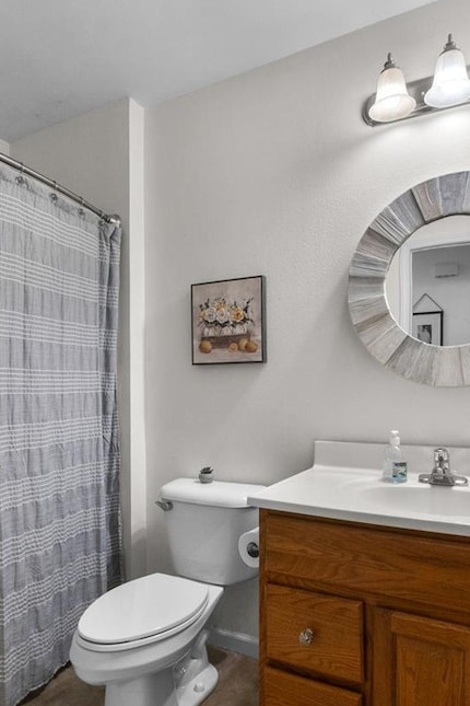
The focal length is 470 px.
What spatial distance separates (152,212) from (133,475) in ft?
3.93

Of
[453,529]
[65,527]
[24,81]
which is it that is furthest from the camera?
[24,81]

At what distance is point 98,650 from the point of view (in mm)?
1284

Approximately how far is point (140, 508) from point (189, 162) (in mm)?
1552

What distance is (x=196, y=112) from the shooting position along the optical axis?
2169mm

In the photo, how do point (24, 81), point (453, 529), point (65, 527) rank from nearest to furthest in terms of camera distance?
1. point (453, 529)
2. point (65, 527)
3. point (24, 81)

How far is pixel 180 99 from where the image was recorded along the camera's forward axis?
2222 mm

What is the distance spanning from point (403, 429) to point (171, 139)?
63.7 inches

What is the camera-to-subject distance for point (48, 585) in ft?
5.69

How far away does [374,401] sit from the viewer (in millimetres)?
1649

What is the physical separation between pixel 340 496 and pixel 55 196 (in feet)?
5.15

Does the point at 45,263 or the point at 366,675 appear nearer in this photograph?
the point at 366,675

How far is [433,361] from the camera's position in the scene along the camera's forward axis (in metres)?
1.54

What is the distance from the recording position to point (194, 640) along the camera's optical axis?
147 cm

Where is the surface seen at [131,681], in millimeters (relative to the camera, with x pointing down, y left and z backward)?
(1018, 320, -1359)

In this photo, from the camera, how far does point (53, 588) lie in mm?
1752

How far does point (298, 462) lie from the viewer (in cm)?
178

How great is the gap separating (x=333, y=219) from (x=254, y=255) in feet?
1.14

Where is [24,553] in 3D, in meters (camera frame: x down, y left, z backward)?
(0.73, 0.76, -1.66)

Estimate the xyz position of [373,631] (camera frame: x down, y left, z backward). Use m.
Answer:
(0.70, -0.35, -1.09)

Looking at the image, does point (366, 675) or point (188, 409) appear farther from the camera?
point (188, 409)

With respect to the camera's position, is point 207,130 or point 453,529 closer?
point 453,529

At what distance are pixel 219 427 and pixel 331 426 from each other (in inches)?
19.8
